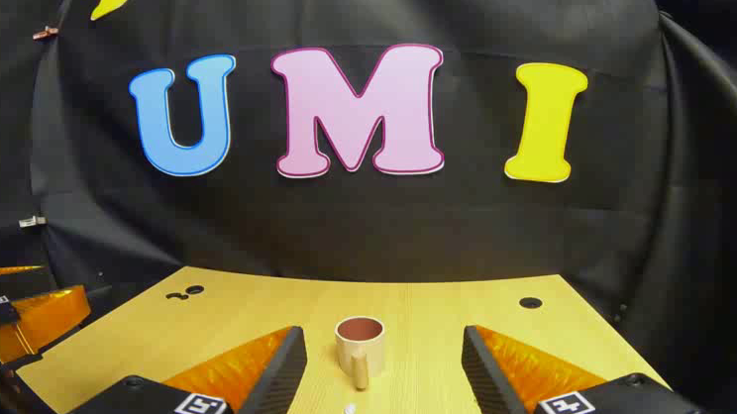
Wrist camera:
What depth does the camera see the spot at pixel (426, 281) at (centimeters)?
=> Somewhere near 69.6 centimeters.
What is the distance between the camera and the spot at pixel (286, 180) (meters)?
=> Roughly 0.614 meters.
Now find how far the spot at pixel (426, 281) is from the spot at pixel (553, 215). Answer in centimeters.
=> ~32.6 centimeters
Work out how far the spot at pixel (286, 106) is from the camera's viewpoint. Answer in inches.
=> Depth: 21.4 inches.
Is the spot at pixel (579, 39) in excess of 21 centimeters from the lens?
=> Yes
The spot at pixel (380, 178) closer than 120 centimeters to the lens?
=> Yes
